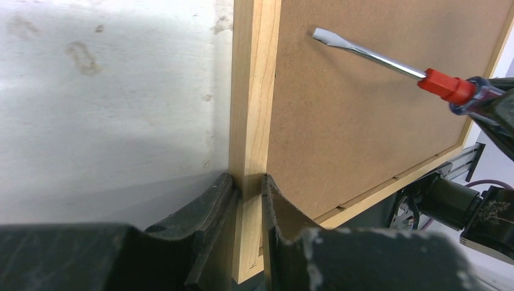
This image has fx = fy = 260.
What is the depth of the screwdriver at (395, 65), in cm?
12.9
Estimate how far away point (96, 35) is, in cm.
9.0
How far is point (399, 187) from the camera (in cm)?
29.2
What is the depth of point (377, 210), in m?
0.310
